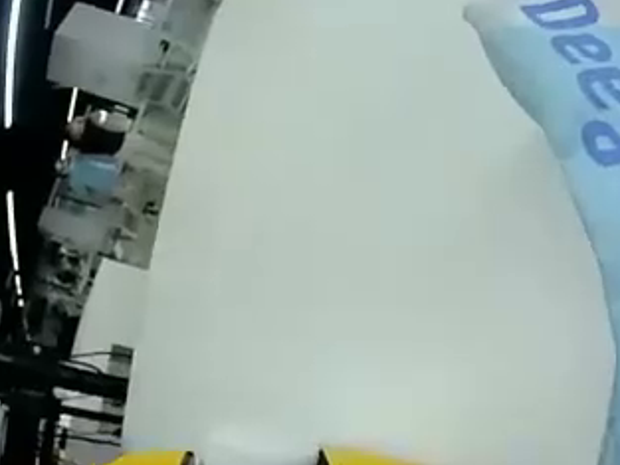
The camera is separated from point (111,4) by 4.45 m.
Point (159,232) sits 0.52 m from the camera.
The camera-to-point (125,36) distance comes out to 4.41 m.
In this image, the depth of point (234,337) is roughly 0.22 m.
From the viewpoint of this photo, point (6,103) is 4.00 m away.
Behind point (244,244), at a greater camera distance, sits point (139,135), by 3.61 m.
